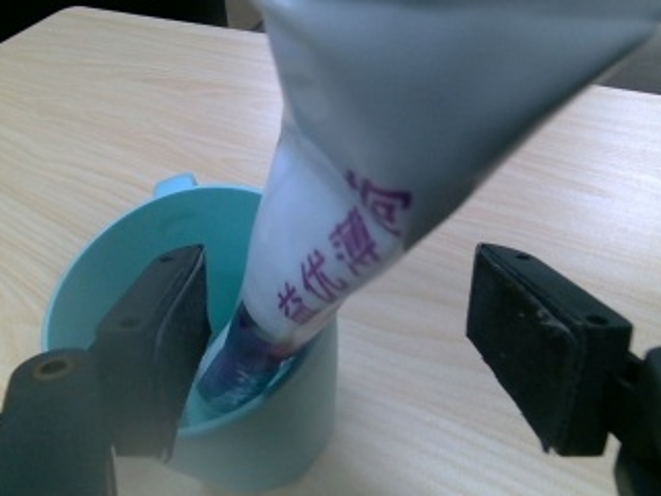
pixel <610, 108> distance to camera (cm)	32.4
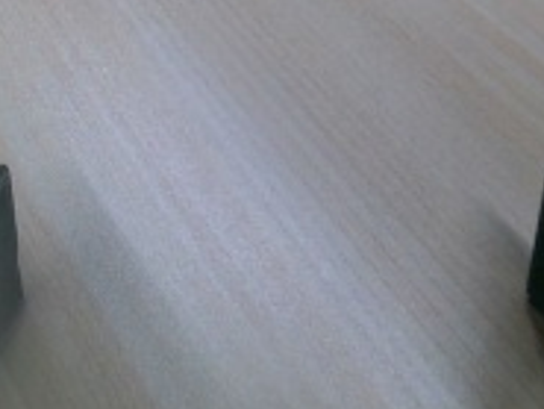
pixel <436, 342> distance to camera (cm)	10.1
